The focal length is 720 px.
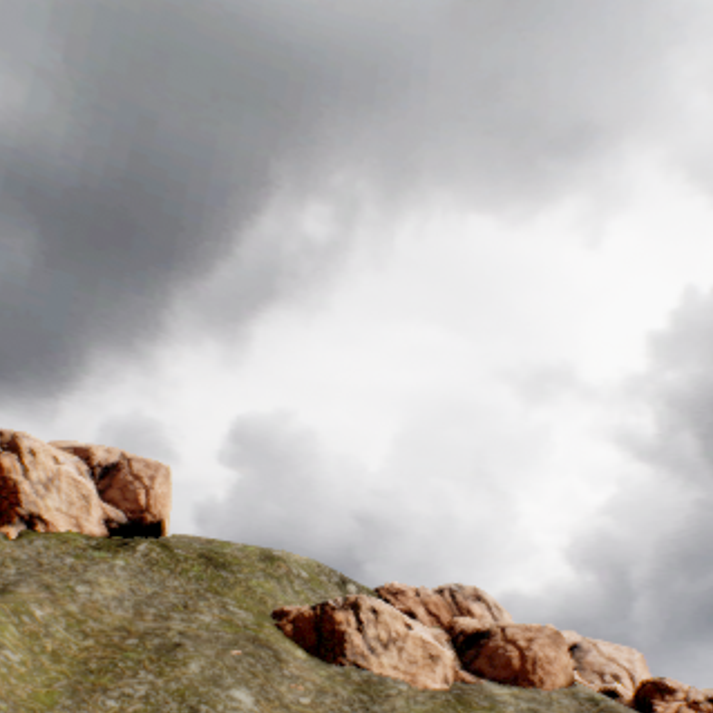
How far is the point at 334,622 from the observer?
56265mm

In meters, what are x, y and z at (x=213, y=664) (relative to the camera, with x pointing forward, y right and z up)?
(45.02, -9.62, -20.92)

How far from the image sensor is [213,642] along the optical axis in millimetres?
49949

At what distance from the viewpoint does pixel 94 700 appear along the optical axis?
121 feet

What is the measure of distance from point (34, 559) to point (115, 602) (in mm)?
10578

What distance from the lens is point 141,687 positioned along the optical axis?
3979cm

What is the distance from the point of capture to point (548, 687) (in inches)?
1997

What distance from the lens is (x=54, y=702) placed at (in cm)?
3551

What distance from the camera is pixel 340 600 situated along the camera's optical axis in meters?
60.6

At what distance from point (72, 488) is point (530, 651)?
50.1 metres

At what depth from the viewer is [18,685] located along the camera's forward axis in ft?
118

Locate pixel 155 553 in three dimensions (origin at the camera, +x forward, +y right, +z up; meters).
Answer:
(69.48, -20.13, -20.23)

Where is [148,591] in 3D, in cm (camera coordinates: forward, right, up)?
(6078, -1841, -2119)

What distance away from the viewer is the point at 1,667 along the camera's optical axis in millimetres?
36724

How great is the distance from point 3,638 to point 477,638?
3668 centimetres

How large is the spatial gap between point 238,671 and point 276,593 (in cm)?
2449

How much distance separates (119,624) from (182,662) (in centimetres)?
874
